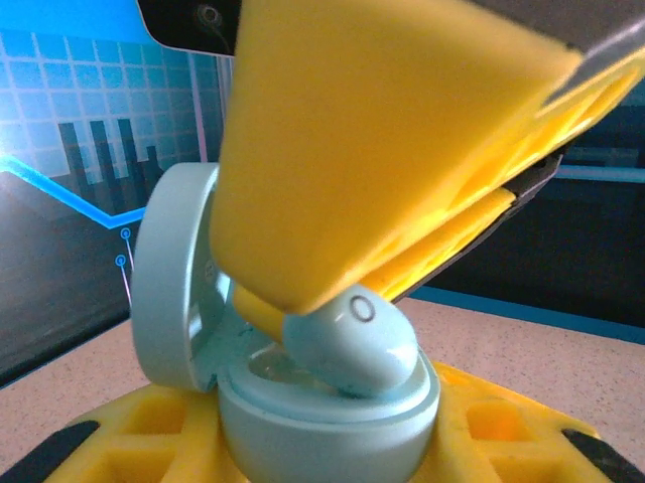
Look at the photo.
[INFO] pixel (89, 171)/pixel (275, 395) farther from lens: pixel (89, 171)
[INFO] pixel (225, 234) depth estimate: 4.5 cm
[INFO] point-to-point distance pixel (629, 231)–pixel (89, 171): 74.9 cm
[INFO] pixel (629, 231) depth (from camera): 52.5 cm
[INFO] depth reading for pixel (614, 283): 55.1 cm
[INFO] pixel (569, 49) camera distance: 3.2 cm
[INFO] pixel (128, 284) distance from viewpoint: 62.7 cm
